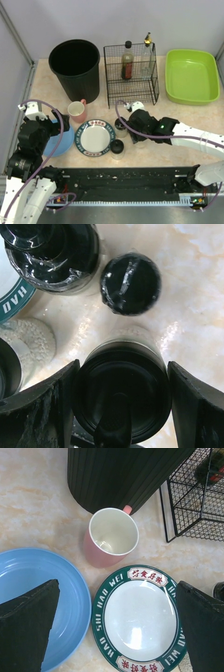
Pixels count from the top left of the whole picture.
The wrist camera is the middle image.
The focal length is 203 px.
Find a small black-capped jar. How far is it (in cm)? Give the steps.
Pixel: (131, 282)
Endpoints: (130, 252), (130, 315)
Size in the image = 315 - 252 = 63 px
True size ~ 4.0 cm
Depth = focal length * true size / size in the image = 203 * 4.0 / 63 = 12.9 cm
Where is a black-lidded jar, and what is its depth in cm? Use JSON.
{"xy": [123, 387], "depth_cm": 11.5}
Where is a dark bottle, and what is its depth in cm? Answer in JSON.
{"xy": [53, 252], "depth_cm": 10.5}
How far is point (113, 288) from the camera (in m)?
0.129
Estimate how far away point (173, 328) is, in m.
0.244
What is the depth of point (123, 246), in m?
0.224
